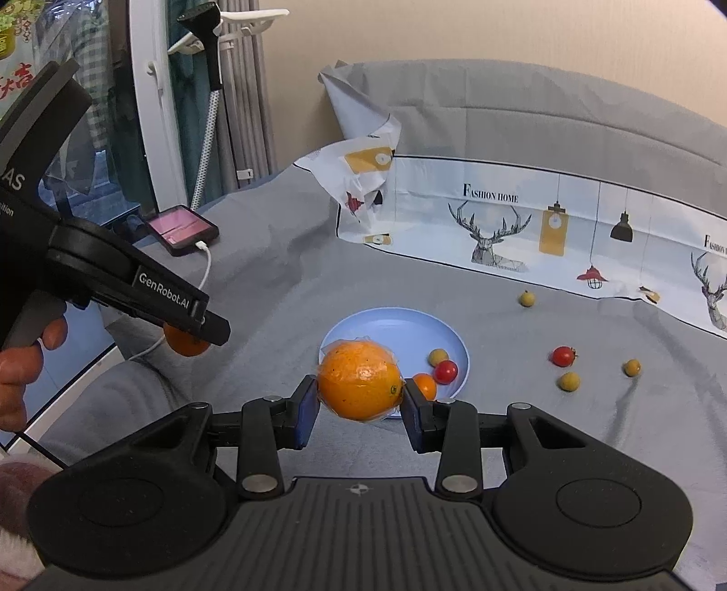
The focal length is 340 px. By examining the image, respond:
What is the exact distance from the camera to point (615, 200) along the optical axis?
1.803ft

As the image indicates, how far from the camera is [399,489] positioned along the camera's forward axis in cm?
5.6

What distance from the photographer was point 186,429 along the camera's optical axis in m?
0.076

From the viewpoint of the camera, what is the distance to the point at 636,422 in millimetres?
318

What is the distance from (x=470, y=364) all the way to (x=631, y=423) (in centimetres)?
25.0

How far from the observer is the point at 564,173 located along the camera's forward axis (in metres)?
0.590

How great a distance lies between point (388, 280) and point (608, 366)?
1.347 feet

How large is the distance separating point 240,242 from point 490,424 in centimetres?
45.6

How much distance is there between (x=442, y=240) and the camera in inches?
28.76

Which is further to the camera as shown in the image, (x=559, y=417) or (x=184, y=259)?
(x=184, y=259)

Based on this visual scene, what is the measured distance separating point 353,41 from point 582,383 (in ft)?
3.349

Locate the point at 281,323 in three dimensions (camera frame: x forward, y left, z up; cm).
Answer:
(52.6, 12.6, -2.8)

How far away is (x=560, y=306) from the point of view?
53.1cm

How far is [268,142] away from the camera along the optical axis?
3.528ft

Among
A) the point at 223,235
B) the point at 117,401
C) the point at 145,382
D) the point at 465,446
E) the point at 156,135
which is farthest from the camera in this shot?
the point at 156,135

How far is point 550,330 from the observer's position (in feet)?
1.592

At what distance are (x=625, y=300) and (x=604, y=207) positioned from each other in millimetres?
209

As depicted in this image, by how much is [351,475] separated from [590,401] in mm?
322

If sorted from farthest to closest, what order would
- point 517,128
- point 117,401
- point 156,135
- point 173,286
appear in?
point 156,135 → point 517,128 → point 117,401 → point 173,286

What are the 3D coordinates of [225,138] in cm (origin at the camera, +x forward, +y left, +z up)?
(89.9, 42.0, 51.5)

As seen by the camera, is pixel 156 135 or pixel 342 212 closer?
pixel 342 212

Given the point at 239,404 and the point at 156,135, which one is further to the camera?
the point at 156,135

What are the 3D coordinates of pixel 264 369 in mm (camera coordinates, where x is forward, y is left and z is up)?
(449, 133, -88)
